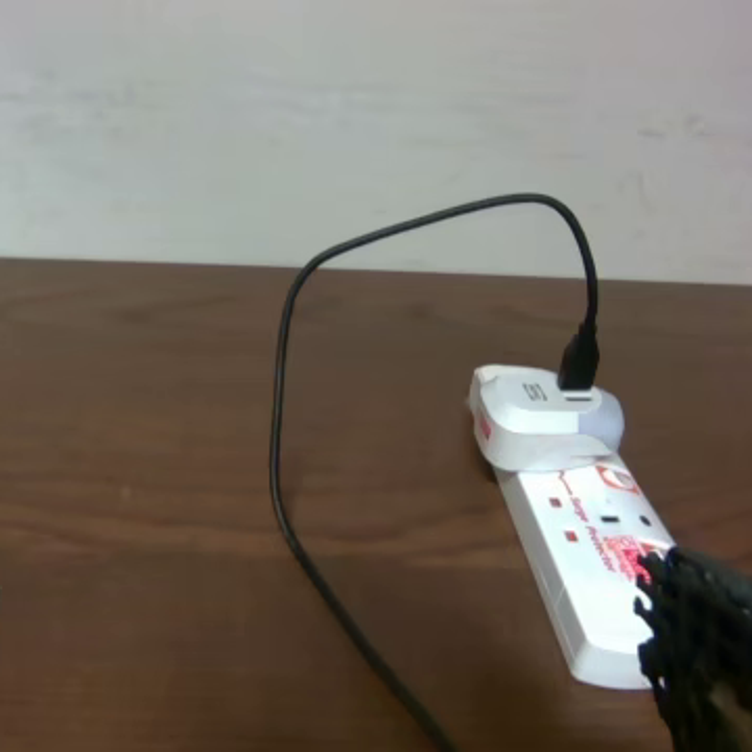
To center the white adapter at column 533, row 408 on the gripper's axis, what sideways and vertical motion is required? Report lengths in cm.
right by 11.7 cm / down by 8.5 cm
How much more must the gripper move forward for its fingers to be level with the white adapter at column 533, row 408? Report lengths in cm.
22.9 cm
